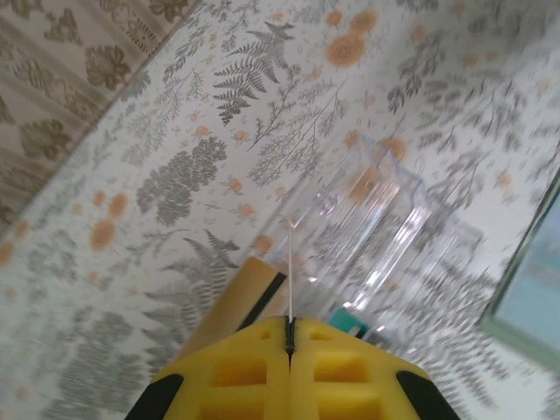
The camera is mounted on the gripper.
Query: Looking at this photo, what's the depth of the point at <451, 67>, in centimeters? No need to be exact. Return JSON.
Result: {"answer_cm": 33}
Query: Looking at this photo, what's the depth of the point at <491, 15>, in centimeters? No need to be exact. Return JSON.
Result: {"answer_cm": 34}
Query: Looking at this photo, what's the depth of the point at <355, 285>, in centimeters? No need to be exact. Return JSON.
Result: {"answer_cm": 30}
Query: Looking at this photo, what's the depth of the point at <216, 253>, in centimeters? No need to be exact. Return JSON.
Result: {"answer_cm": 36}
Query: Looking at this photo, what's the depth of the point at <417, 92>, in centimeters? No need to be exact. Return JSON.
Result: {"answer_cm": 34}
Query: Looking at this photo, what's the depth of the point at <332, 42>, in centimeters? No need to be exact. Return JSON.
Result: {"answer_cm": 40}
